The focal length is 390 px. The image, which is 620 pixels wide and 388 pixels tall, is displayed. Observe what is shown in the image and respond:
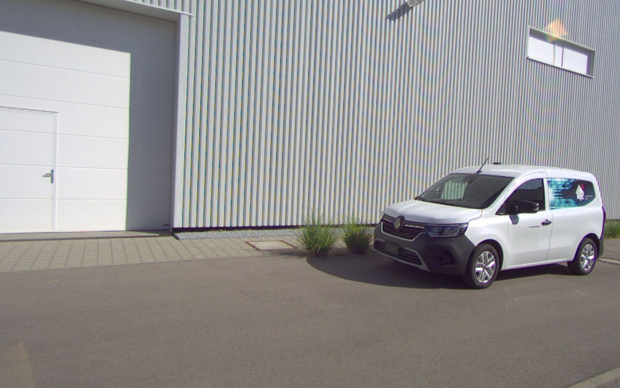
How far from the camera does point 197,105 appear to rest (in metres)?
8.14

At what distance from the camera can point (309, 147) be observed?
9515 millimetres

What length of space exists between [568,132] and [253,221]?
13035 mm

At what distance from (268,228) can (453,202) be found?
178 inches

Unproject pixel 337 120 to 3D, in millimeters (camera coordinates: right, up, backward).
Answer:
(695, 1771, -9806)

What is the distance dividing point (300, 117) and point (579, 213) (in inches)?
233

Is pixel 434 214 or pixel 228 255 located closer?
pixel 434 214

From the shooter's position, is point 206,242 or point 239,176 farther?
point 239,176

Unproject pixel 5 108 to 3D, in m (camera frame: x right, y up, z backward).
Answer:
(-5.60, 1.51, -7.16)

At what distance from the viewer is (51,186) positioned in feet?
24.8

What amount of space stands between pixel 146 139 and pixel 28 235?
278 cm

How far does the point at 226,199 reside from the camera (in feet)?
28.2

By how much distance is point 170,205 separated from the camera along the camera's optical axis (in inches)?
326

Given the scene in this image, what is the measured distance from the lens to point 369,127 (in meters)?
10.3

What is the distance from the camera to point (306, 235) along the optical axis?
695 cm

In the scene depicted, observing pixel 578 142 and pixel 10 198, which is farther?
pixel 578 142

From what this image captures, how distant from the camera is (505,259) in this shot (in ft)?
19.0

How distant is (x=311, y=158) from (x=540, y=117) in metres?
9.52

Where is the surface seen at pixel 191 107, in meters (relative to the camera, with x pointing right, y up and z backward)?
(-2.48, 1.73, -8.13)

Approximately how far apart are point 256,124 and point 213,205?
2000 mm

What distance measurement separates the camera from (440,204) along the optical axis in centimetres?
594

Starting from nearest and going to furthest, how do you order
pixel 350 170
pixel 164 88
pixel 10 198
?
pixel 10 198, pixel 164 88, pixel 350 170

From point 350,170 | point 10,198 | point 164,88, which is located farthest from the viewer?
point 350,170
